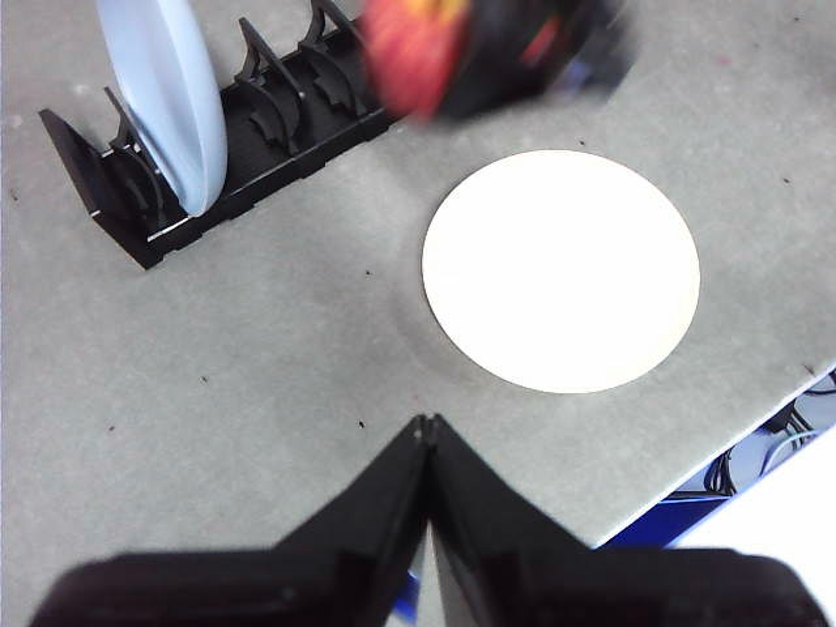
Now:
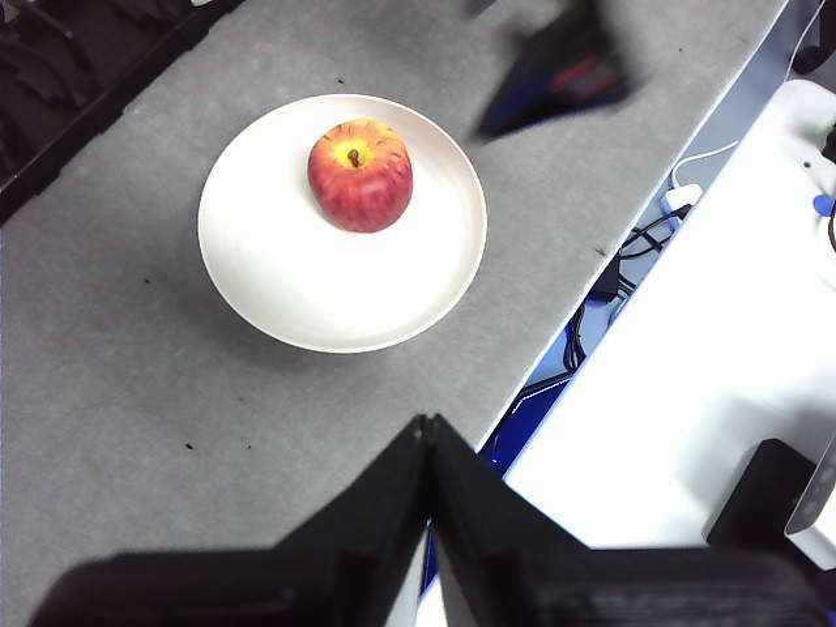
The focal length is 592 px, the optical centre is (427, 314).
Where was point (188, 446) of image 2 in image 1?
[361, 424]
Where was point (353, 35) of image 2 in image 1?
[605, 105]
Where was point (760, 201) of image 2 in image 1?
out of view
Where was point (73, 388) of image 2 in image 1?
[284, 343]
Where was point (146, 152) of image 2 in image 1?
[398, 165]
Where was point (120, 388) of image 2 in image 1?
[321, 355]
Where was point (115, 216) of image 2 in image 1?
[358, 212]
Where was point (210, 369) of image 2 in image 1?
[398, 363]
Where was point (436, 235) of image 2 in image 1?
[638, 304]
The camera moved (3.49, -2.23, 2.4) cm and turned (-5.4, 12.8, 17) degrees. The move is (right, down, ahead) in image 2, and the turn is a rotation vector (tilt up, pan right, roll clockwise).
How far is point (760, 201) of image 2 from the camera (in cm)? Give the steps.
Match in image 1: out of view, so can't triangulate
Depth by eye ≈ 47.2 cm
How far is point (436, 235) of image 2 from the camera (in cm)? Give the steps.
Match in image 1: (638, 304)
Lens distortion: small
Without the rotation = (638, 304) rotated by (5.4, -12.8, -17) degrees = (481, 210)
Shift in x = 481 - 436 = 45 px
Pixels from centre = 481 - 427 = 54 px
Depth = (focal length * move right - pixels from centre * move ahead) / shift = (592 * 3.49 - 54 * 2.4) / 45 = (2066.08 - 129.6) / 45 = 1936.48 / 45 = 43.0 cm
